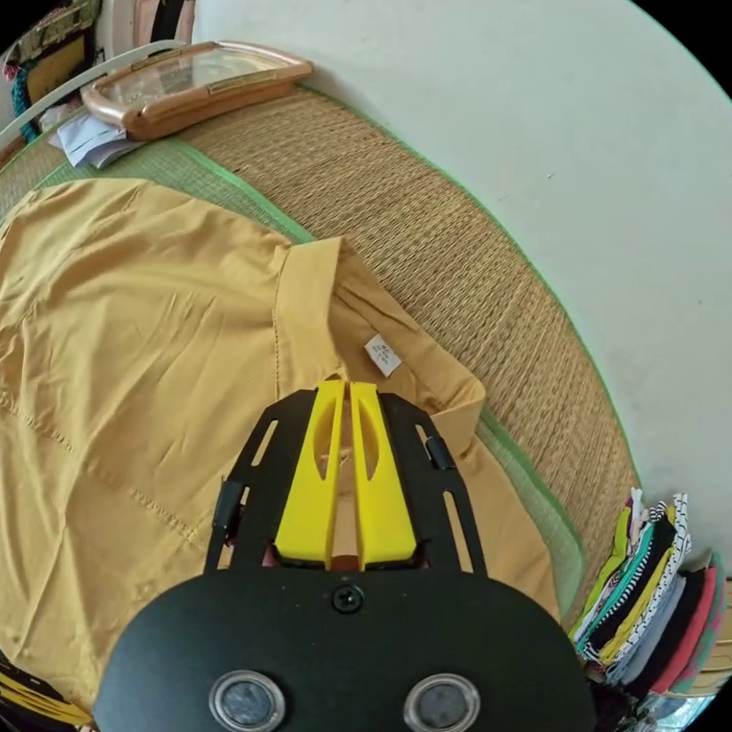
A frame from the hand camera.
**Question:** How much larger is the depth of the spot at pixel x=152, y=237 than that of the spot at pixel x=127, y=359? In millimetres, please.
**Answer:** about 32 millimeters

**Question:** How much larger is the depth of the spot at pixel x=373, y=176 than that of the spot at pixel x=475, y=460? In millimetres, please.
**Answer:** about 78 millimeters

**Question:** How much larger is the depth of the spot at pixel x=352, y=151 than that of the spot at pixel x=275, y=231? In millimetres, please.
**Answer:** about 84 millimeters

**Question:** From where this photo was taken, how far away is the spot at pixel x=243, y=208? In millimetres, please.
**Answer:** about 267 millimeters

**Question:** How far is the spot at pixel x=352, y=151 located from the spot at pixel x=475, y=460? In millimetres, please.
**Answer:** about 463 millimeters

